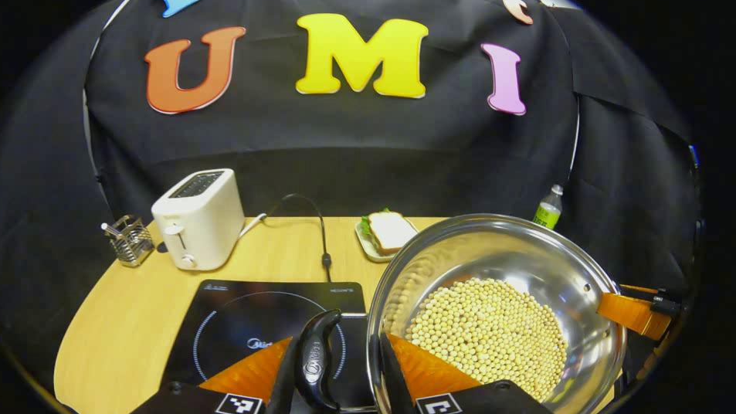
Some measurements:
<question>How far from the camera would you say the spot at column 179, row 257 is, in centimetres? Leave out the unit.</question>
<answer>35.6</answer>
<question>The spot at column 540, row 307 or the spot at column 532, row 207, farther from camera?</question>
<answer>spot at column 532, row 207</answer>
<question>How far does the camera sit from the spot at column 424, row 328, in centimetres? Leave out the unit.</question>
<answer>18.9</answer>
<question>I want to know how far the spot at column 386, row 176 is from the camera. Answer in centimetres. Leave out the unit.</question>
<answer>73.2</answer>
<question>How far does the spot at column 174, row 103 lie from the point of view of this shot, in centimetres? Leave out the unit.</question>
<answer>47.3</answer>
<question>What's the depth to the spot at column 364, row 388, in centimetres? Leave out the unit.</question>
<answer>19.9</answer>
